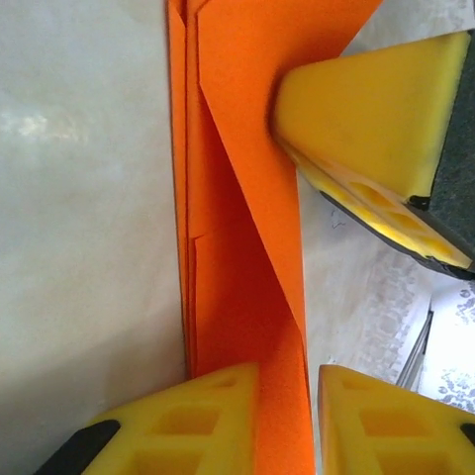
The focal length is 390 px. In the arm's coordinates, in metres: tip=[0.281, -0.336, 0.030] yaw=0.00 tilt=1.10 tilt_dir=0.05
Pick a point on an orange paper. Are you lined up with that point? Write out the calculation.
Orange paper: at (236, 180)
Spot straight below the gripper: (271, 376)
Gap right in the image ≈ 0.003 m
Gap up in the image ≈ 0.048 m
Image right, in the arm's axes = (cos(yaw), sin(yaw)) = (cos(0.00), sin(0.00)) = (1.000, 0.000)
Image up, in the arm's axes = (-sin(yaw), cos(yaw)) = (0.000, 1.000)
Move = gap right × image right + gap up × image up = 0.003 × (1.000, 0.000) + 0.048 × (0.000, 1.000) = (0.003, 0.048) m
Target = tip + move = (0.281, -0.336) + (0.003, 0.048) = (0.284, -0.288) m
Distance to move = √(0.003² + 0.048²) = 0.048 m
Lined up (within 0.02 m)? 0.048 ≥ 0.02, so no
